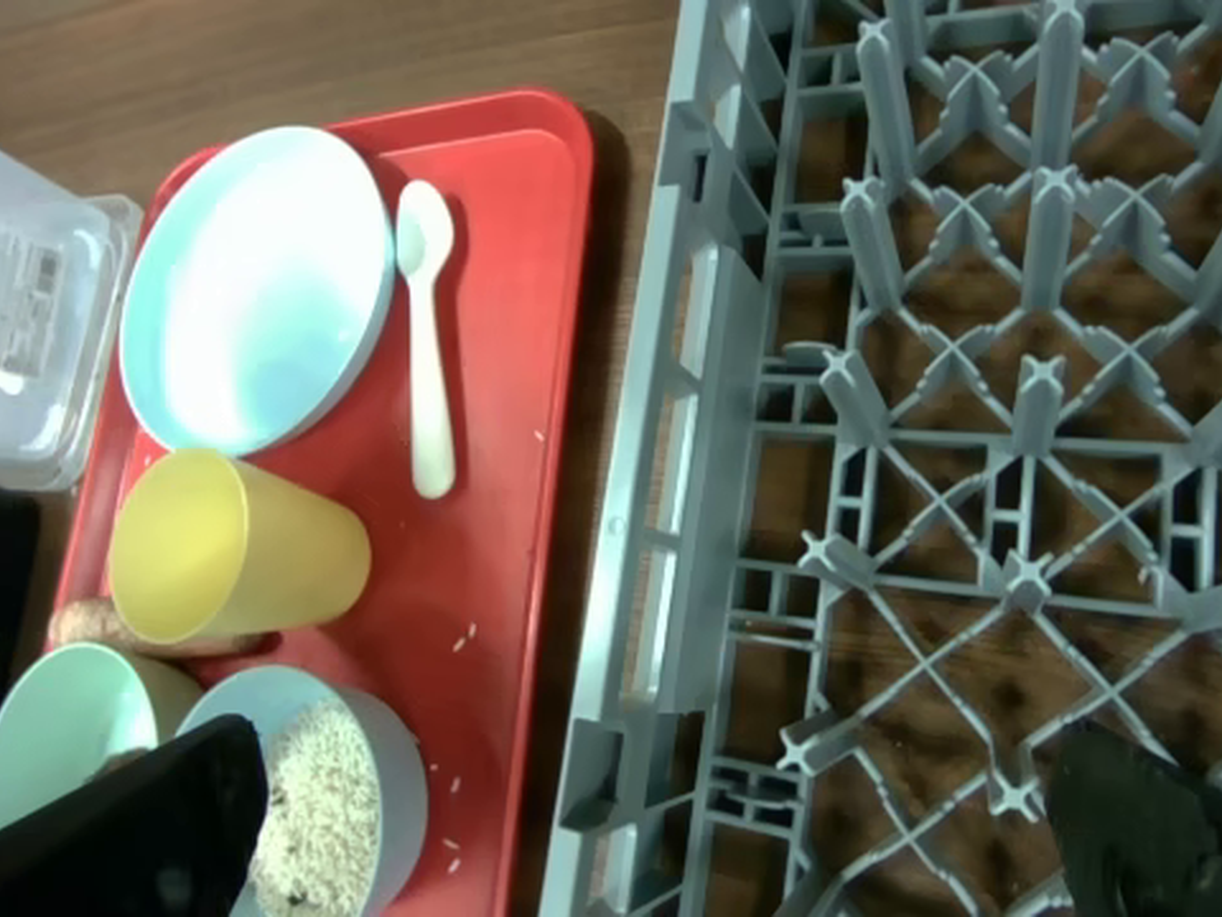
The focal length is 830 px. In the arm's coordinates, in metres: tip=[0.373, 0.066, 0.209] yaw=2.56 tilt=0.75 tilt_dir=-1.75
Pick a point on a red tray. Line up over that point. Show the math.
Red tray: pixel (487, 635)
Going straight down, the gripper lands at: (864, 698)
Offset right in the image ≈ -0.157 m
Offset up in the image ≈ 0.022 m
Image right, in the arm's axes = (cos(yaw), sin(yaw)) = (cos(2.56), sin(2.56)) = (-0.836, 0.549)
Image up, in the arm's axes = (-sin(yaw), cos(yaw)) = (-0.549, -0.836)
Move = offset right * image right + offset up * image up = -0.157 * (-0.836, 0.549) + 0.022 * (-0.549, -0.836) = (0.119, -0.105) m
New position = tip + move = (0.373, 0.066) + (0.119, -0.105) = (0.492, -0.039) m
Distance to move = sqrt(0.119^2 + (-0.105)^2) = 0.159 m
Lined up before the move (within 0.02 m)? 0.159 >= 0.02, so no
